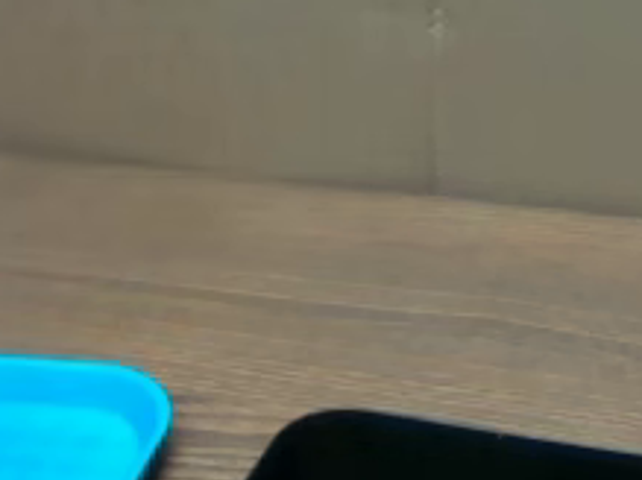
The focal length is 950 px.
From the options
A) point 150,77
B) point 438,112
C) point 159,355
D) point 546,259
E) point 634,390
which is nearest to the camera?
point 634,390

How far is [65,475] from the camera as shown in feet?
1.328

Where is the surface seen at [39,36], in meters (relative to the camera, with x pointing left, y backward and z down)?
(0.191, -0.704, -0.142)

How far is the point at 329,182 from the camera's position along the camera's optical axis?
2.217ft

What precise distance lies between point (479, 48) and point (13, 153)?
1.200 feet

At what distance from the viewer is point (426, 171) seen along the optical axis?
0.644m

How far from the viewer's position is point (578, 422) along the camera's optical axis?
415 millimetres

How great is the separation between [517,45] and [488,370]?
0.747ft

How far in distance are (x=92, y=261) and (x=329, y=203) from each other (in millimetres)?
155

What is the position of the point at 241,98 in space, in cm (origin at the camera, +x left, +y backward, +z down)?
(5.1, -66.9, -9.7)

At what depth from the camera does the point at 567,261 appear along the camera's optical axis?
1.816 feet

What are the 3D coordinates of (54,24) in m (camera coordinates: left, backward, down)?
(0.180, -0.695, -0.149)

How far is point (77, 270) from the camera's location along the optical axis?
0.573 meters

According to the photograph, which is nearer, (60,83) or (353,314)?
(353,314)

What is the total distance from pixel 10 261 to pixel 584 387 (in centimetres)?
34.2

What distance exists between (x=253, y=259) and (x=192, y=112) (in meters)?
0.157

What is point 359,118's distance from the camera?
2.116 feet

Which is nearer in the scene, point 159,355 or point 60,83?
point 159,355

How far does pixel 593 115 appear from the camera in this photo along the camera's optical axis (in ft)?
1.918

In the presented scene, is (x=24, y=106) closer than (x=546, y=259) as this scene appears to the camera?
No

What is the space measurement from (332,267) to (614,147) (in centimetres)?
19.6

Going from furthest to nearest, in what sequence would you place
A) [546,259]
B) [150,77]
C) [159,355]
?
[150,77] > [546,259] > [159,355]

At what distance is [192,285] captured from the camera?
551mm
